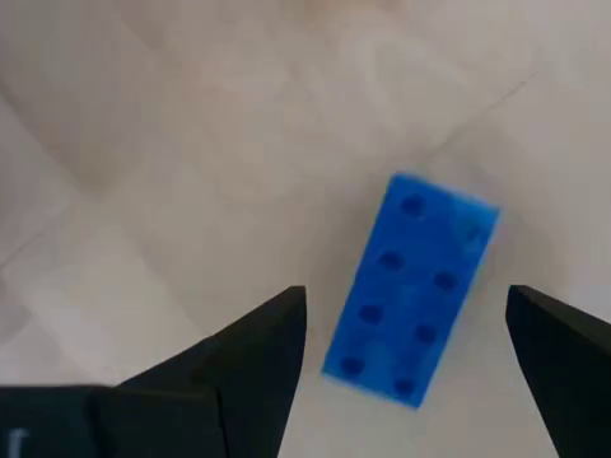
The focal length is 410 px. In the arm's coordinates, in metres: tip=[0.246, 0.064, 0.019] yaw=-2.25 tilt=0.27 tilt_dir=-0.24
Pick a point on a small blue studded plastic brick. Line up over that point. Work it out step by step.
Small blue studded plastic brick: at (434, 224)
Going straight down, the gripper lands at: (407, 292)
Offset right in the picture ~ 0.008 m
Offset up in the picture ~ 0.019 m
Picture right, in the arm's axes = (cos(yaw), sin(yaw)) = (cos(-2.25), sin(-2.25)) = (-0.628, -0.778)
Picture up, in the arm's axes = (-sin(yaw), cos(yaw)) = (0.778, -0.628)
Move = offset right * picture right + offset up * picture up = 0.008 * (-0.628, -0.778) + 0.019 * (0.778, -0.628) = (0.010, -0.018) m
Goal = tip + move = (0.246, 0.064) + (0.010, -0.018) = (0.256, 0.046) m
Length of the move = sqrt(0.010**2 + (-0.018)**2) = 0.021 m
Lined up before moving (within 0.02 m)? 0.021 >= 0.02, so no
